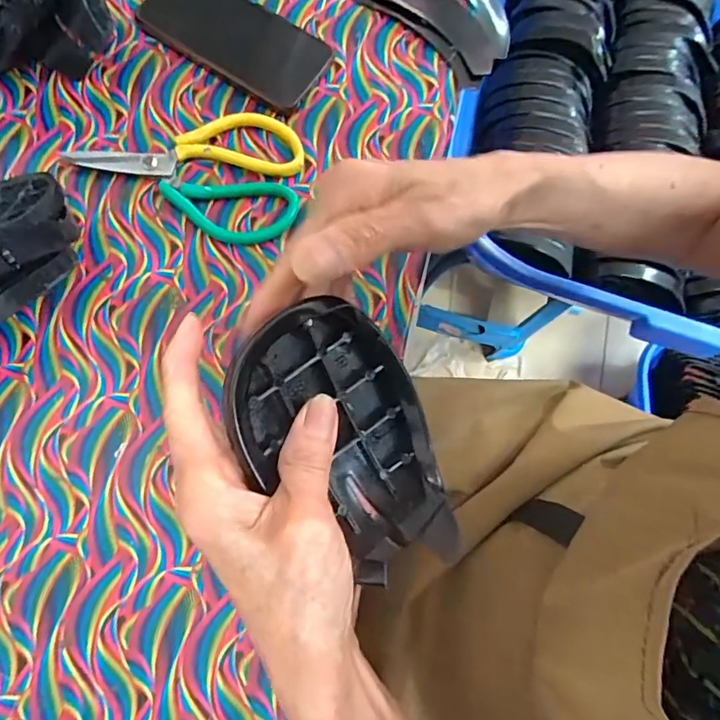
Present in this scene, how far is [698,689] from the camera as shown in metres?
0.24

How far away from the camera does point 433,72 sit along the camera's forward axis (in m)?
0.44

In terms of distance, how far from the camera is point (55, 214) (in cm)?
31.5

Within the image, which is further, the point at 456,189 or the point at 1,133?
the point at 1,133

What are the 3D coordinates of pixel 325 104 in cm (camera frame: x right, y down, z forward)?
(-3.3, -22.0, 42.1)

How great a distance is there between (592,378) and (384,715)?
1.11m

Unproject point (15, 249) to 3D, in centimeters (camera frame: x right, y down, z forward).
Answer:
(-22.1, -7.1, 28.8)

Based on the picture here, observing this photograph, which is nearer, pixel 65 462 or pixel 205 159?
pixel 65 462

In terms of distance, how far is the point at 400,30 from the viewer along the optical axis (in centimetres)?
44.8

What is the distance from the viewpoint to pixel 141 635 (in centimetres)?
31.0

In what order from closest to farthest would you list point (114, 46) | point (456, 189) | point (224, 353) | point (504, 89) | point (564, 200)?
point (456, 189), point (564, 200), point (224, 353), point (114, 46), point (504, 89)

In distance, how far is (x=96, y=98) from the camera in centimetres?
39.1

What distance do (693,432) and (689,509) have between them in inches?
1.77

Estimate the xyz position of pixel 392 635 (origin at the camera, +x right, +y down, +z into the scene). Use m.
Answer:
(0.024, 0.246, 0.451)

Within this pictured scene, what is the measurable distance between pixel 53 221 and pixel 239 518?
10.03 inches

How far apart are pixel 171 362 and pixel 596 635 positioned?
232 millimetres

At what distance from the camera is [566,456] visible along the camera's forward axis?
1.366 ft

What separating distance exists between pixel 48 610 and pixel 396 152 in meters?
0.43

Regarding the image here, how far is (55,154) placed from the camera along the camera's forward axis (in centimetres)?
36.8

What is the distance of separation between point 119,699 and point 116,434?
0.17 meters

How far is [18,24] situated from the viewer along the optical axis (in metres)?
0.35

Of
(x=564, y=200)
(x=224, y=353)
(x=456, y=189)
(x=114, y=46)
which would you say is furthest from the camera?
(x=114, y=46)
